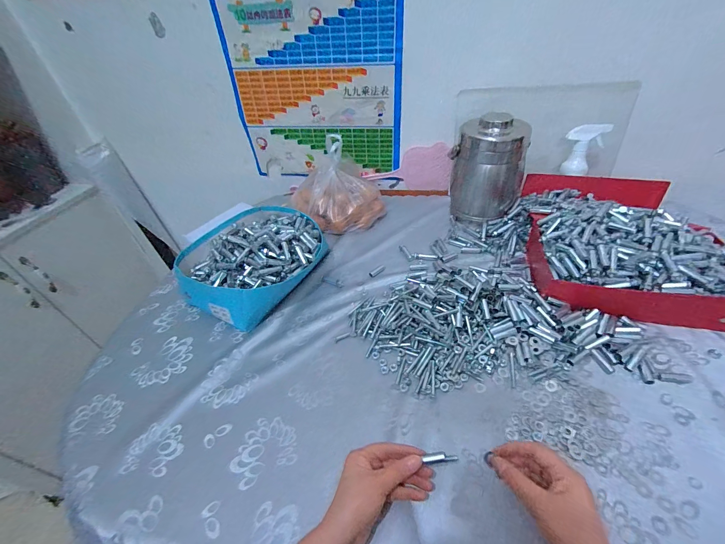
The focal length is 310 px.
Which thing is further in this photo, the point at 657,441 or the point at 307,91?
the point at 307,91

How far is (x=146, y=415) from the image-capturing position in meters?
0.482

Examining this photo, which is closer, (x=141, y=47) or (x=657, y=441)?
(x=657, y=441)

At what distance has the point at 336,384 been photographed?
49.6 centimetres

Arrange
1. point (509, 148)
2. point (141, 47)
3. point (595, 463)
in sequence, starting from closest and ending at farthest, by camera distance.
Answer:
point (595, 463) < point (509, 148) < point (141, 47)

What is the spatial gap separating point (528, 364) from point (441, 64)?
2.303ft

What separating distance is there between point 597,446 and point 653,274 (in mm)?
288

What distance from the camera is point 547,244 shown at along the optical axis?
22.86 inches

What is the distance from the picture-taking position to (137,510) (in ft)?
1.276

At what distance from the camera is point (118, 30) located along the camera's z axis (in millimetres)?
964

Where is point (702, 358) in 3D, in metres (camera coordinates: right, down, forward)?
(0.516, 0.131, 0.470)

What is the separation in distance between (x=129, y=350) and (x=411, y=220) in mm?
673

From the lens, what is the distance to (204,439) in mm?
447

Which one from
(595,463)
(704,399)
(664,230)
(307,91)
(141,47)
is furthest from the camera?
(141,47)

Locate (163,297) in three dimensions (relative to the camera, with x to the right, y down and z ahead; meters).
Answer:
(-0.433, 0.056, 0.675)

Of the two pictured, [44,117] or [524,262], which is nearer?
[524,262]

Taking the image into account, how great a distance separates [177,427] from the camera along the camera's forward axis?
46.5cm

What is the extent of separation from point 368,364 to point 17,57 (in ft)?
3.987

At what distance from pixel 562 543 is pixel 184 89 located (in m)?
1.566

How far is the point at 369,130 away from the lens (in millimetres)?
867

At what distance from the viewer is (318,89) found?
0.819m

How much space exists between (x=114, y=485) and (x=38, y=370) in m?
1.000

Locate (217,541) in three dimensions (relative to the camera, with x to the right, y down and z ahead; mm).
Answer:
(-169, 314, 362)
